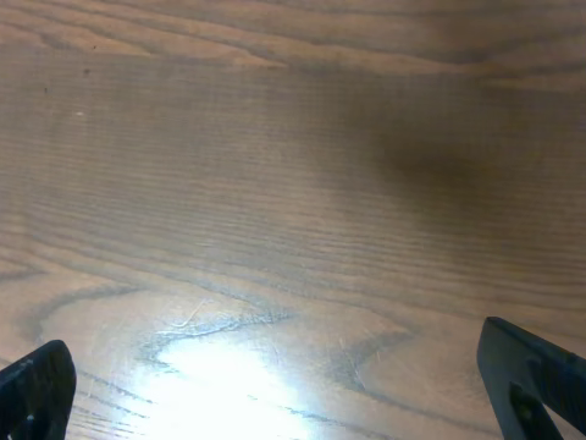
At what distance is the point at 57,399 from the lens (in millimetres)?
85

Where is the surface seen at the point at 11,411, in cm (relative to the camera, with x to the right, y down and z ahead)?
(-5.2, 3.6, 7.0)

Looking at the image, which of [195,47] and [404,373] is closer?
[404,373]

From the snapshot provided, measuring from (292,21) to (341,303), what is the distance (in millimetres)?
214

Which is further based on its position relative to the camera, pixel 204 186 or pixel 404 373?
pixel 204 186

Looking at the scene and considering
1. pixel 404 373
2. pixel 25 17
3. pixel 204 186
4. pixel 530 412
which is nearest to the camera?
pixel 530 412

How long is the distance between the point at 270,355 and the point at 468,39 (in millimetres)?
267

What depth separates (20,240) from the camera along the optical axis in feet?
0.97

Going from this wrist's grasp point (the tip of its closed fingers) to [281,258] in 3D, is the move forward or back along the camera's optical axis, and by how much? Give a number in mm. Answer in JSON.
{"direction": "forward", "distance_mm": 190}

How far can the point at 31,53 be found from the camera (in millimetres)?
312

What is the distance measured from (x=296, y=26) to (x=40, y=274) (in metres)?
0.27

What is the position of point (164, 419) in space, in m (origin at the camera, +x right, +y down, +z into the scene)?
(-0.092, 0.143, 0.277)

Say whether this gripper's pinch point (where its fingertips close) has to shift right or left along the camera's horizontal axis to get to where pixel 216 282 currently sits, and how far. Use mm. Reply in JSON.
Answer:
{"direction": "left", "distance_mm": 48}

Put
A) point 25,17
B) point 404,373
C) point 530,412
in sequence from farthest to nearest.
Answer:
point 25,17
point 404,373
point 530,412

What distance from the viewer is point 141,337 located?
0.929 feet

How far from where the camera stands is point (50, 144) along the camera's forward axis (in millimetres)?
303

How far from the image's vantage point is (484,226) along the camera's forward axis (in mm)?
280

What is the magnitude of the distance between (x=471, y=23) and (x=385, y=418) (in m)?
0.28

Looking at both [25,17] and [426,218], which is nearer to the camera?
[426,218]

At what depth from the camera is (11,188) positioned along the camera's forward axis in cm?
30.1

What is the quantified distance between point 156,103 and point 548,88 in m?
0.28

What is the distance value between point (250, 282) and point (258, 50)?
0.577 feet

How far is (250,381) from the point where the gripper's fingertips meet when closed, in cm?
20.0

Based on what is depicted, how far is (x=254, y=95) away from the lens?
0.30m

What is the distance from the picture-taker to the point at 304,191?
0.29 metres

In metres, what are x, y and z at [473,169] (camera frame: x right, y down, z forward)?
(0.125, -0.035, 0.284)

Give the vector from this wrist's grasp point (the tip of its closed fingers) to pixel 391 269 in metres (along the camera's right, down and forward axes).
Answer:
(0.075, 0.000, 0.185)
